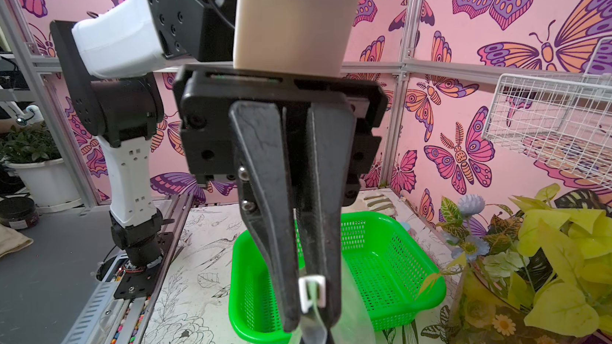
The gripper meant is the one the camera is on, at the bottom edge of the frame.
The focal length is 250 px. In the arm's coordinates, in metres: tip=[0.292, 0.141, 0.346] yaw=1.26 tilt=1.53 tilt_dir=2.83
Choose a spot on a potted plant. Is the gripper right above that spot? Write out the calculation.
Potted plant: at (554, 303)
Spot straight below the gripper: (316, 342)
Error right in the image ≈ 0.232 m
Error up in the image ≈ 0.109 m
Image right, in the arm's axes = (cos(yaw), sin(yaw)) = (cos(1.26), sin(1.26)) = (0.306, 0.952)
Image up, in the arm's axes = (-sin(yaw), cos(yaw)) = (-0.952, 0.306)
Move = error right × image right + error up × image up = 0.232 × (0.306, 0.952) + 0.109 × (-0.952, 0.306) = (-0.033, 0.254) m
New position = tip + move = (0.292, 0.141) + (-0.033, 0.254) = (0.259, 0.395) m
Distance to move = √((-0.033)² + 0.254²) = 0.256 m
Lined up (within 0.02 m)? 0.256 ≥ 0.02, so no
